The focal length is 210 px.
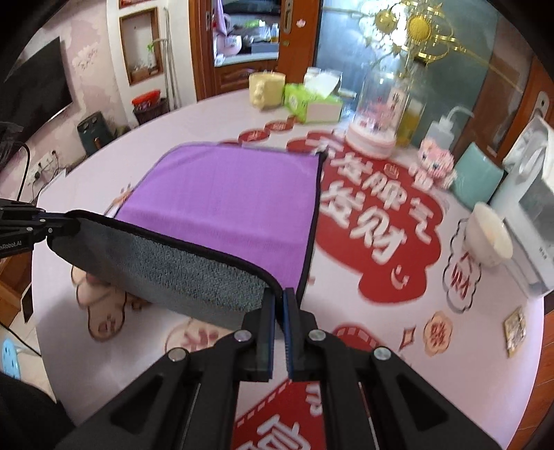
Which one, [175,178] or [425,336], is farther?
[175,178]

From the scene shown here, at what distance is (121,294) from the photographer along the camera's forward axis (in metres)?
0.197

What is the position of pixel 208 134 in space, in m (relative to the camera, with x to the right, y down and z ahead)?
(-0.145, -0.216, 0.389)

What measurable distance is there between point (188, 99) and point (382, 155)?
1460 mm

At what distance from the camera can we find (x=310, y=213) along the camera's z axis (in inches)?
10.69

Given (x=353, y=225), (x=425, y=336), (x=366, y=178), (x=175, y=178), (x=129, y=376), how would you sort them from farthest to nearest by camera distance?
(x=366, y=178) → (x=175, y=178) → (x=353, y=225) → (x=425, y=336) → (x=129, y=376)

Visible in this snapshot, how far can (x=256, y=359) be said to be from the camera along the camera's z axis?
0.066 m

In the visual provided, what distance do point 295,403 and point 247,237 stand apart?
0.616ft

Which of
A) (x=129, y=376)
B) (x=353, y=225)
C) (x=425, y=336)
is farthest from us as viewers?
(x=353, y=225)

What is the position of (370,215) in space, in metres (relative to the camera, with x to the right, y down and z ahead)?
(0.134, -0.033, 0.284)

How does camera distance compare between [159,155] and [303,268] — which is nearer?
[303,268]

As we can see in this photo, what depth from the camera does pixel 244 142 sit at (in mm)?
372

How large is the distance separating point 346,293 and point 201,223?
0.191 meters

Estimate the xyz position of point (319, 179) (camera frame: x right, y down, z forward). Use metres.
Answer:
(0.064, -0.089, 0.311)

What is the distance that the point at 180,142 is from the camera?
0.373 meters

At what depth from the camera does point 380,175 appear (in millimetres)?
340

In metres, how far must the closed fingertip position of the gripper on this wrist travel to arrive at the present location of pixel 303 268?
0.103

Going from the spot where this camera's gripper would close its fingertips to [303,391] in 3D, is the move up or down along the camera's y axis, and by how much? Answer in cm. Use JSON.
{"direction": "down", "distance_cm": 10.7}

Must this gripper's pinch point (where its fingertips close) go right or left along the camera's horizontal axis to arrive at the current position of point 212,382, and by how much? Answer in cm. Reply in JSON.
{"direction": "left", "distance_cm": 2.0}

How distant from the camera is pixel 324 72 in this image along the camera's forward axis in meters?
0.397

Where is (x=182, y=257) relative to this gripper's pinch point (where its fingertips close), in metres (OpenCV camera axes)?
(-0.060, -0.025, -0.008)

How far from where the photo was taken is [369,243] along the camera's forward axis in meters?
0.256

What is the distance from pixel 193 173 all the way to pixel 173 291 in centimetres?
22.5

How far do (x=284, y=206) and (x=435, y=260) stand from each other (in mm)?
235

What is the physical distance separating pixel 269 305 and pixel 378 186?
310 millimetres

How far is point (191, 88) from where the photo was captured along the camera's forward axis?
3.550 ft

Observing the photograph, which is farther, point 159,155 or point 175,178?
point 159,155
